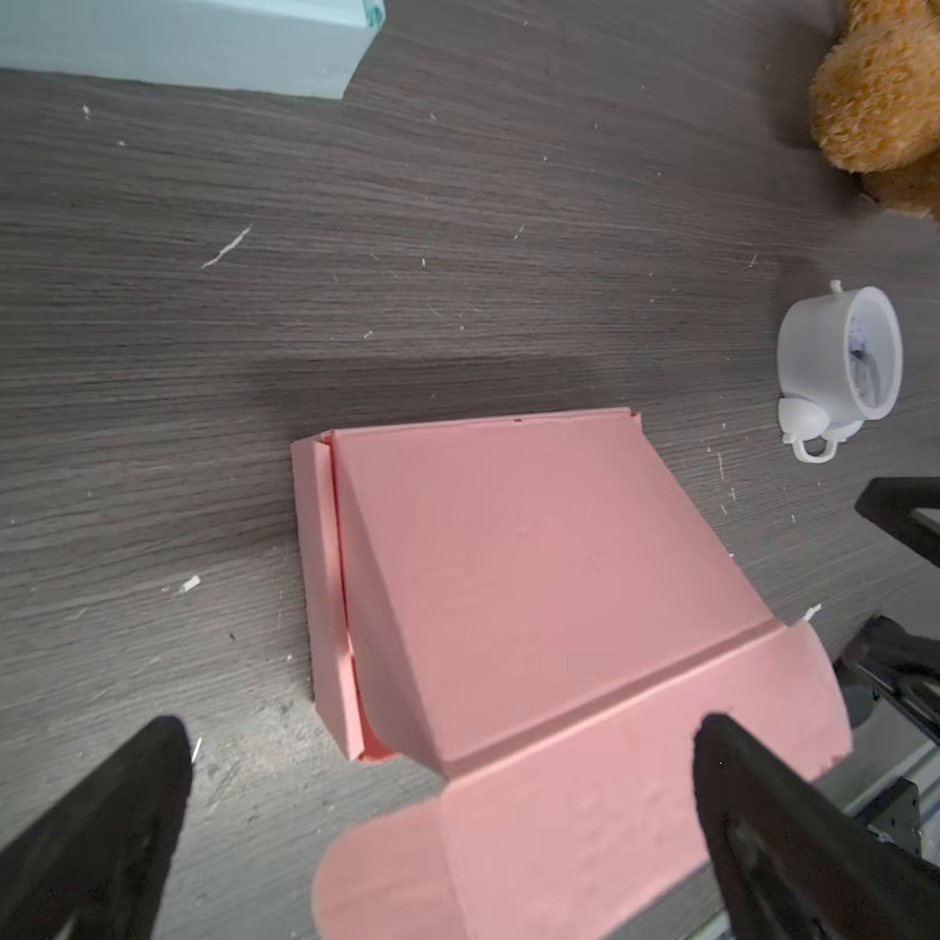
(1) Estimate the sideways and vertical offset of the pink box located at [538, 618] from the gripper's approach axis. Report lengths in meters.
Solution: right: 0.03 metres / down: 0.03 metres
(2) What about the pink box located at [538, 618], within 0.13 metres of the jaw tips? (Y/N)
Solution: Y
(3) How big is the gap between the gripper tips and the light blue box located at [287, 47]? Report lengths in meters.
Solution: 0.21 metres
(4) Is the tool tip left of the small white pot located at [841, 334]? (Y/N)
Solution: Y
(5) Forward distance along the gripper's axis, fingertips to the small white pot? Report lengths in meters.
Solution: 0.27 metres
